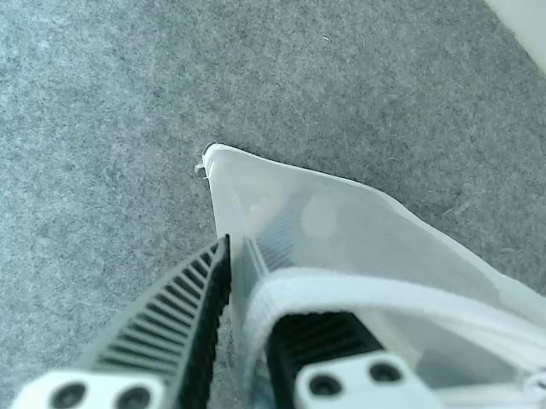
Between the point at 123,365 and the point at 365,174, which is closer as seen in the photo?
the point at 123,365

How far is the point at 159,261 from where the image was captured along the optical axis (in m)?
0.274

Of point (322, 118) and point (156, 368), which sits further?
point (322, 118)

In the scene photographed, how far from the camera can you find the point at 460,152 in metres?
0.326

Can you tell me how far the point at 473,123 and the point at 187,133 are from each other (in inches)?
9.40

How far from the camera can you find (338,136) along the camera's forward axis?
303 mm

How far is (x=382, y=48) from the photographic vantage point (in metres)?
0.314

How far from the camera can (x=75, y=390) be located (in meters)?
0.068

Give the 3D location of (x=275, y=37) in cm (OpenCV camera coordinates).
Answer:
(0.3, -13.0, 29.5)

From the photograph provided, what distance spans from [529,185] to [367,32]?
0.637 feet

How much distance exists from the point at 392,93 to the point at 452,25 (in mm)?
84

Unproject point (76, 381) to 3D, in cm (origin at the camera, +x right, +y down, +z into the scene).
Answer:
(-3.5, 3.1, 6.8)

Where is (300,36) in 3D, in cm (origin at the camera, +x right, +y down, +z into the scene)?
(2.2, -13.3, 30.0)

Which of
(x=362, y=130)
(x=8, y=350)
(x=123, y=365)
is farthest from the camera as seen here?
(x=362, y=130)

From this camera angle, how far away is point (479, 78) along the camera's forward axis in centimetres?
33.2

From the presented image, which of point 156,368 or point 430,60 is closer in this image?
point 156,368

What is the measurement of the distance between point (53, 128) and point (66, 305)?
12.0cm

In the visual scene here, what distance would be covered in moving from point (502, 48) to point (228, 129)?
0.255 metres

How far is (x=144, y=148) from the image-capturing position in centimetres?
27.2

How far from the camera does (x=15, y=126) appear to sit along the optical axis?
256 millimetres

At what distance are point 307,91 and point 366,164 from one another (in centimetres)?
7.4

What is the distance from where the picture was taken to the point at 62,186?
26.1cm

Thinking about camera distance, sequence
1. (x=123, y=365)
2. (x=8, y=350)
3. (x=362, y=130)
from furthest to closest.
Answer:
(x=362, y=130)
(x=8, y=350)
(x=123, y=365)
